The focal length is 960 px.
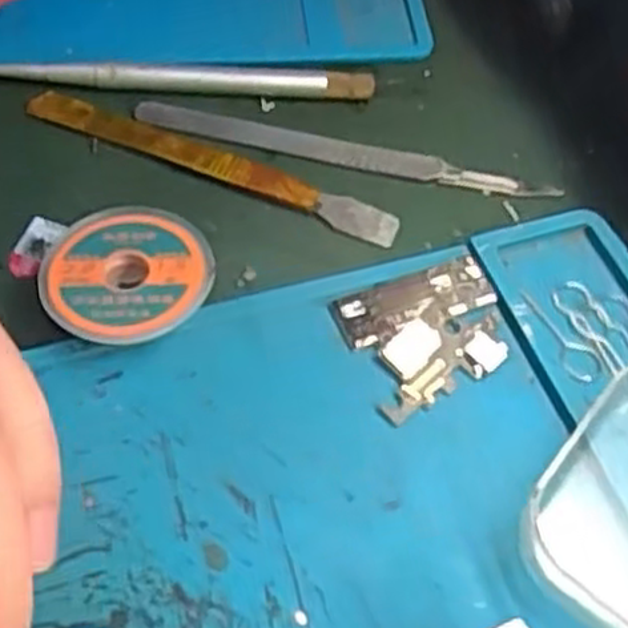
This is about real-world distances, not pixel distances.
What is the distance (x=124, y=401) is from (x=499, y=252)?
0.365 ft

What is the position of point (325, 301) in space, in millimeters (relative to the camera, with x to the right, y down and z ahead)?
(3, -4, 264)

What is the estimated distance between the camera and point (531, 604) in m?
0.226

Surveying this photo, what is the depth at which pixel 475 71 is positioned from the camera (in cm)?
30.8

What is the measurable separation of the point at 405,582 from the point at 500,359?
63 mm

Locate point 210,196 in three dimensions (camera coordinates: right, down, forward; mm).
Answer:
(-31, -35, 282)

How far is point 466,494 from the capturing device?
23.9 centimetres

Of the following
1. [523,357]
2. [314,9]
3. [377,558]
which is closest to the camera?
[377,558]

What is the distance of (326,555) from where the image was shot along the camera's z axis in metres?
0.229

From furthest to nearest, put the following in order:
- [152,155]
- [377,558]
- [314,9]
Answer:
1. [314,9]
2. [152,155]
3. [377,558]

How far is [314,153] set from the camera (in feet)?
0.958

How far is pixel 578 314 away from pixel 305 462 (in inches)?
3.43

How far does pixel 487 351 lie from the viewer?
0.847 ft

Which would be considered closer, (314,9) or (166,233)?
(166,233)

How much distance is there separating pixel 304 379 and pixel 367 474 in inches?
1.10

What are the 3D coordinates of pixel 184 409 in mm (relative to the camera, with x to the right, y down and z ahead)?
(-33, 23, 244)

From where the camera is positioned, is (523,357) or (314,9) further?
(314,9)

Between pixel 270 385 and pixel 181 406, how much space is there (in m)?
0.023

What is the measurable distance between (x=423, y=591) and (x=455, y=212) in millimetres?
109

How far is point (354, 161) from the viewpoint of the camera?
0.960 feet

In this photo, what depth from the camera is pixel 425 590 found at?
8.96 inches

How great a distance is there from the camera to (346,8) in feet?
1.078

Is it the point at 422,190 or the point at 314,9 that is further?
the point at 314,9
